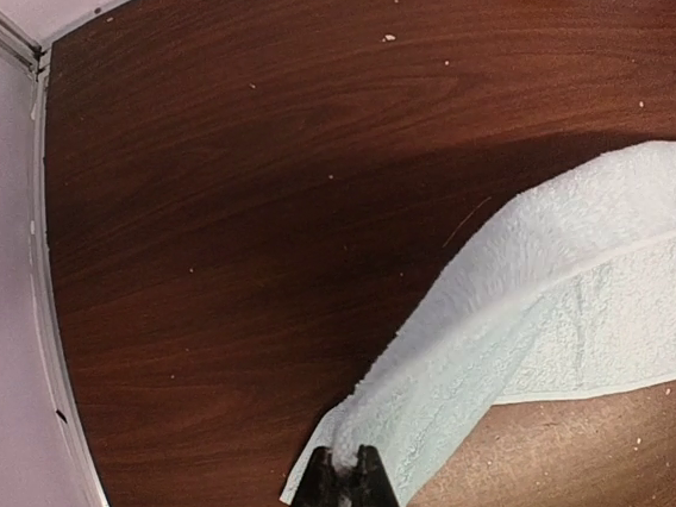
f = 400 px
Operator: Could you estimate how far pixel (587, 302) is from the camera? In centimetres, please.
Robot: Its depth is about 26.8 centimetres.
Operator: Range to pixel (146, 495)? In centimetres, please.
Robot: Roughly 27.6 centimetres.
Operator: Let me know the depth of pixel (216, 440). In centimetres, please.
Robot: Close to 27.9 centimetres.
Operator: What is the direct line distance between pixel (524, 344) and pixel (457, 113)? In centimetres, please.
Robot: I'd say 18.7 centimetres.
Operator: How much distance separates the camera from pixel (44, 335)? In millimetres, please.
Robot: I'd estimate 324 millimetres.
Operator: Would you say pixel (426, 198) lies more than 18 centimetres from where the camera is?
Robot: yes
